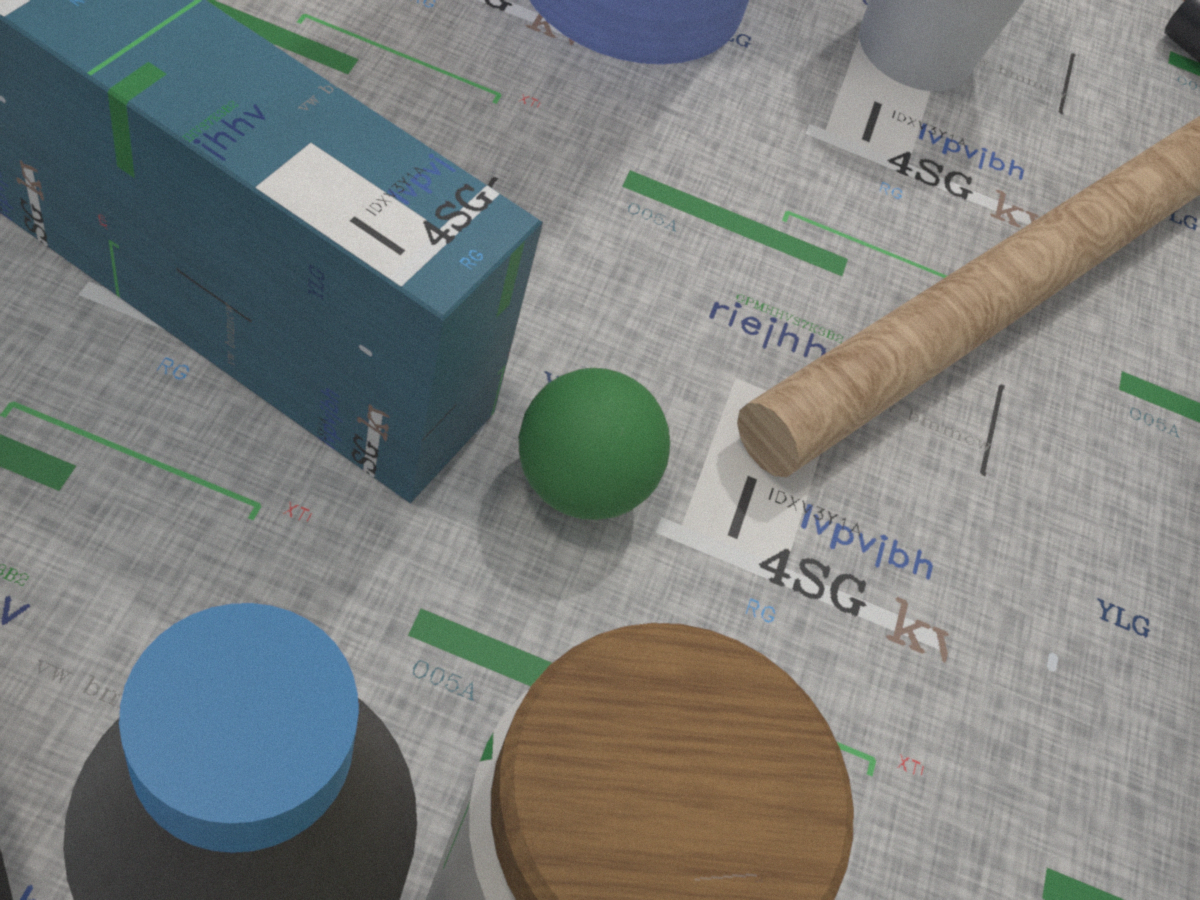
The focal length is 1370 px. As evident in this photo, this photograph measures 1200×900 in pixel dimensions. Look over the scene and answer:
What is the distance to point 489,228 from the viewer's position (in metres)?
0.328

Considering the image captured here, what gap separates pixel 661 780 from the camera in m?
0.218

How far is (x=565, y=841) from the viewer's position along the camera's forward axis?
0.689 ft

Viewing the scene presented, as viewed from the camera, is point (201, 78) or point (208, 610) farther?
point (201, 78)

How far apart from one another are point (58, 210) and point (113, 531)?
94mm

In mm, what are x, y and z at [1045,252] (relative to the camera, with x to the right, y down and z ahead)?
(147, -65, 452)

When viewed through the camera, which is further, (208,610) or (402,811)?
(402,811)

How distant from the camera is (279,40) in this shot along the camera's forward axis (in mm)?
467

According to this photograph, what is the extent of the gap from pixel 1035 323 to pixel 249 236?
0.270 metres

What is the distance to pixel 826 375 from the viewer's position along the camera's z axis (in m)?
0.406

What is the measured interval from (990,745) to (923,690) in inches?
0.91

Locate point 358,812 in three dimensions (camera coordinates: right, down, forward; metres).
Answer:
(-0.035, 0.053, 0.201)

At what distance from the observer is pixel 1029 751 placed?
0.383 meters

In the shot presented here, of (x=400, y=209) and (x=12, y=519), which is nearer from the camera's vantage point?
(x=400, y=209)

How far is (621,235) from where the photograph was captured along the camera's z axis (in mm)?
452

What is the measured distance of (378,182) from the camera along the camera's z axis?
1.079 feet

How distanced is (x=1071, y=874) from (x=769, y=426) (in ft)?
0.479
